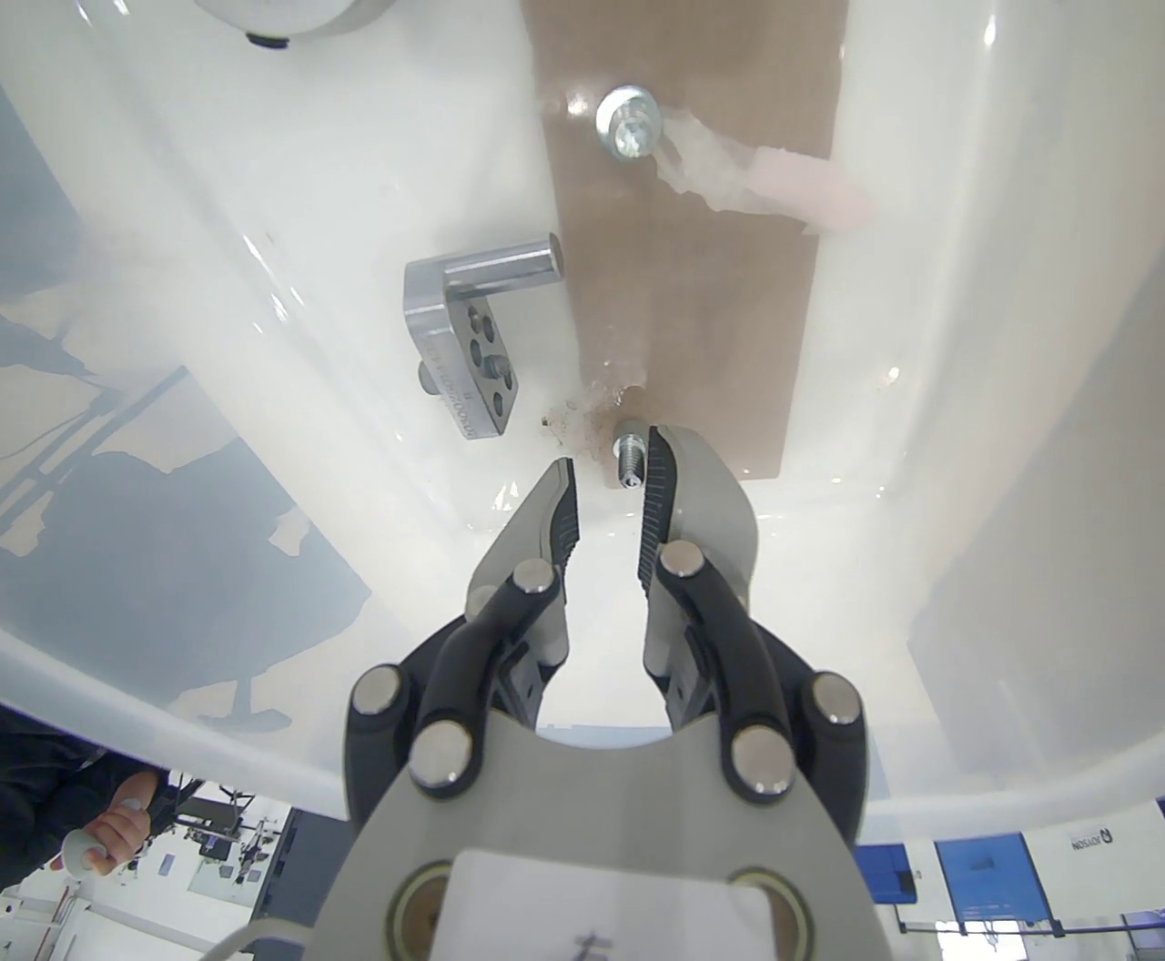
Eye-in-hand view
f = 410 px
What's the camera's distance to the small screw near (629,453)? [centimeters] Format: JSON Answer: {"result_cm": 13.0}
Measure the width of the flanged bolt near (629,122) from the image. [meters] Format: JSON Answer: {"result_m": 0.014}
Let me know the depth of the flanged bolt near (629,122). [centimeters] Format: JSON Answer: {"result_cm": 8.7}
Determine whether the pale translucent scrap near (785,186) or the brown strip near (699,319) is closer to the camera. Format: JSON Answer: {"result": "pale translucent scrap"}
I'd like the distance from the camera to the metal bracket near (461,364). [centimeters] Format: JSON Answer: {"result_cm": 9.9}
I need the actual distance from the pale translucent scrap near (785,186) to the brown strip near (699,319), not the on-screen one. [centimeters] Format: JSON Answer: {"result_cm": 3.6}
